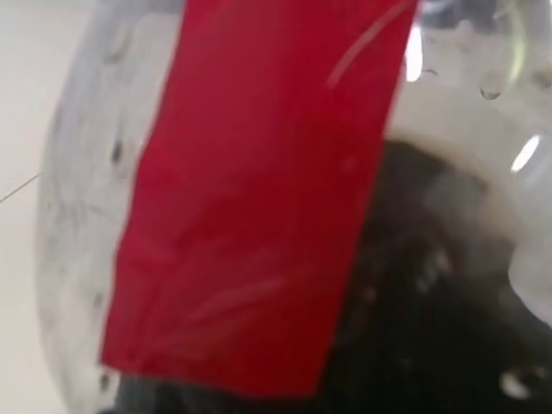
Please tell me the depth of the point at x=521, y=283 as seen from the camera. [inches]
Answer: It's 4.9 in away.
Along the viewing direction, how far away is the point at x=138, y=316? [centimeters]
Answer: 11.1 cm or so.
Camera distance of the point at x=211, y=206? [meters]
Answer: Somewhere near 0.109 m.
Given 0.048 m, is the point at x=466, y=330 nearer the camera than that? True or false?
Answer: False.
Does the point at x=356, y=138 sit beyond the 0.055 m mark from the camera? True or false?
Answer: True.
